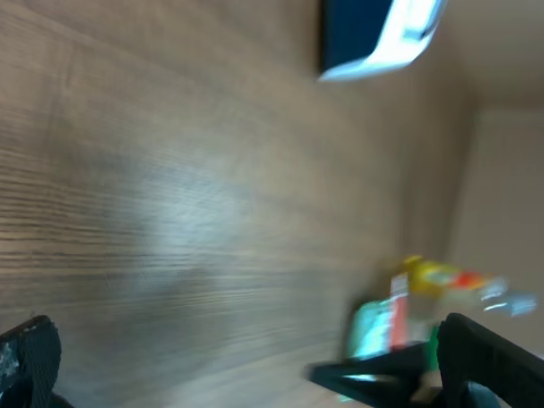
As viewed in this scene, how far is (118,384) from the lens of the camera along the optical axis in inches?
8.00

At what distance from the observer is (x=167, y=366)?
232mm

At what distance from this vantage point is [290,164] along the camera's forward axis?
1.019ft

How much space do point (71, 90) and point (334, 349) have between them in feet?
1.361

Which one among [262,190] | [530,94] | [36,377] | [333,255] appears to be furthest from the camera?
[530,94]

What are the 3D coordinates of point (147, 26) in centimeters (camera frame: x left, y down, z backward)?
(6.3, -9.1, -18.4)

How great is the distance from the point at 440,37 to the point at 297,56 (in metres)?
0.420

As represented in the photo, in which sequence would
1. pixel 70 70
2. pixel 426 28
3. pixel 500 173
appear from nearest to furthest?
1. pixel 70 70
2. pixel 426 28
3. pixel 500 173

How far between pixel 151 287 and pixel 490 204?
0.880 meters

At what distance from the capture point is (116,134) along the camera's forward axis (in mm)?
179

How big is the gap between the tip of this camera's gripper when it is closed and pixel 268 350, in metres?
0.255

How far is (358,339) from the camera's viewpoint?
0.494m

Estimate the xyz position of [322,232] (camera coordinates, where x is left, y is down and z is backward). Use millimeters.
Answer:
(-50, 29, -377)

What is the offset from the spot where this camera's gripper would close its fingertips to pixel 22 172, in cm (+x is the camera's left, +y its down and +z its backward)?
(9.8, -4.7, -5.2)

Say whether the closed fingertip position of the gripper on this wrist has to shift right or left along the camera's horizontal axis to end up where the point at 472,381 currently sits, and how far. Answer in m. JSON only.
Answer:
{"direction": "right", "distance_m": 0.050}

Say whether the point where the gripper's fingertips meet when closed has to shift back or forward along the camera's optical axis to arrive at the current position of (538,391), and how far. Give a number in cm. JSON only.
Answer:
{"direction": "back", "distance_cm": 2.9}

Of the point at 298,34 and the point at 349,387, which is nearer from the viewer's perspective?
the point at 349,387

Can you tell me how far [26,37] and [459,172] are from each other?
37.06 inches

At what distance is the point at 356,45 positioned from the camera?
276 millimetres

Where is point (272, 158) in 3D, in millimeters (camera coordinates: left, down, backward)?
(0, -36, -288)

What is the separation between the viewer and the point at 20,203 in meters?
0.148

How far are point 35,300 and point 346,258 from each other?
0.340m

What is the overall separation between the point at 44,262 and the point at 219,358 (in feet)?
0.522

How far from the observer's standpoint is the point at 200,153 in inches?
8.91

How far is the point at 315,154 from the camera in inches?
13.45

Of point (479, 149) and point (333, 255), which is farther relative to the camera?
point (479, 149)
